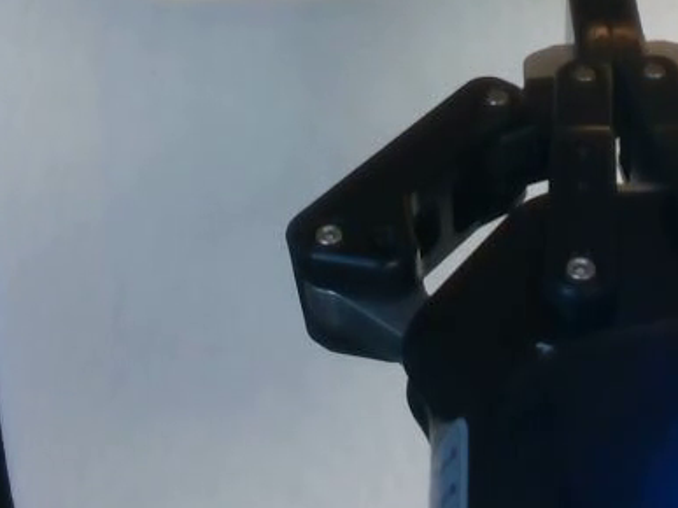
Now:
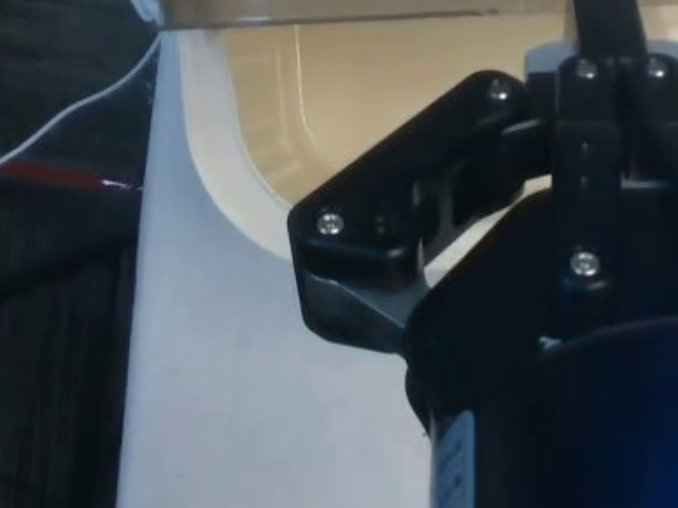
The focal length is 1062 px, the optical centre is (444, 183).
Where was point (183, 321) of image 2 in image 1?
[8, 26]
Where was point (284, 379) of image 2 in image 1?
[169, 104]
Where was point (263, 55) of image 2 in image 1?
out of view
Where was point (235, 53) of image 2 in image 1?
out of view
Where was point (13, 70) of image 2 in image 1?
out of view
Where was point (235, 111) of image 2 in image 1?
out of view
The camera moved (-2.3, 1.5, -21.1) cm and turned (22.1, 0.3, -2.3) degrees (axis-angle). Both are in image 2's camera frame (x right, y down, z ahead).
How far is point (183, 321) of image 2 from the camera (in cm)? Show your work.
Match in image 1: (8, 26)
Lens distortion: small
Without the rotation = (8, 26) rotated by (-22.1, -0.3, 2.3) degrees = (-7, 424)
Disparity in x = -7 - 183 = -190 px
Pixels from centre = -7 - 444 = -451 px
Depth = (focal length × move right - pixels from centre × move ahead) / disparity = (1062 × (-2.3) - (-451) × (-21.1)) / (-190) = (-2442.6 - 9516.1) / (-190) = -11958.7 / (-190) = 62.9 cm
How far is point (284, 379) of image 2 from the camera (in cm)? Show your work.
Match in image 1: (169, 104)
Lens distortion: small
Without the rotation = (169, 104) rotated by (-22.1, -0.3, 2.3) degrees = (145, 513)
Disparity in x = 145 - 284 = -139 px
Pixels from centre = 145 - 444 = -299 px
Depth = (focal length × move right - pixels from centre × move ahead) / disparity = (1062 × (-2.3) - (-299) × (-21.1)) / (-139) = (-2442.6 - 6308.9) / (-139) = -8751.5 / (-139) = 63.0 cm
